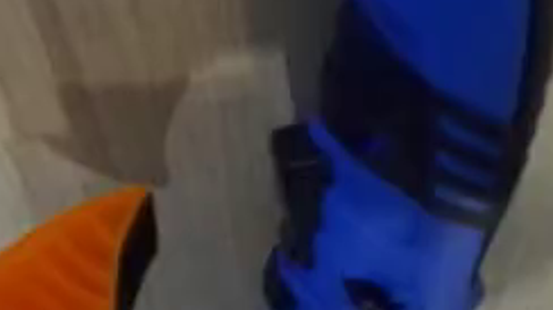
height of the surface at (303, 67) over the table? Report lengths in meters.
~0.000 m.
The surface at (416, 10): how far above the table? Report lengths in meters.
~0.035 m.
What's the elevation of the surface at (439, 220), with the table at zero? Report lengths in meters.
~0.040 m.
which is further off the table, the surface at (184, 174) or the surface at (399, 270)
The surface at (399, 270).
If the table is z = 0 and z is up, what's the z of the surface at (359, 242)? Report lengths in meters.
~0.039 m.
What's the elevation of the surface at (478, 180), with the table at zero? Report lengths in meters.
~0.038 m.
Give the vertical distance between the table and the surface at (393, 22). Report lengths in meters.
~0.034 m.
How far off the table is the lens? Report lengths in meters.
~0.151 m.
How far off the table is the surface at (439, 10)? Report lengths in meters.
~0.036 m.
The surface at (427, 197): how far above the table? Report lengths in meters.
~0.040 m.
